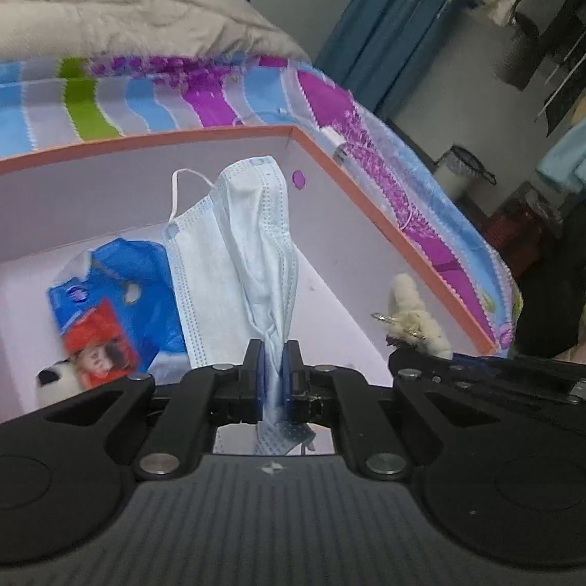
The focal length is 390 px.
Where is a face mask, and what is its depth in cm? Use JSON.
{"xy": [230, 251], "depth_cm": 17.9}
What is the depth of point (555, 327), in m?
1.163
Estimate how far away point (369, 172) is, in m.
0.616
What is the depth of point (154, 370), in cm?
18.7
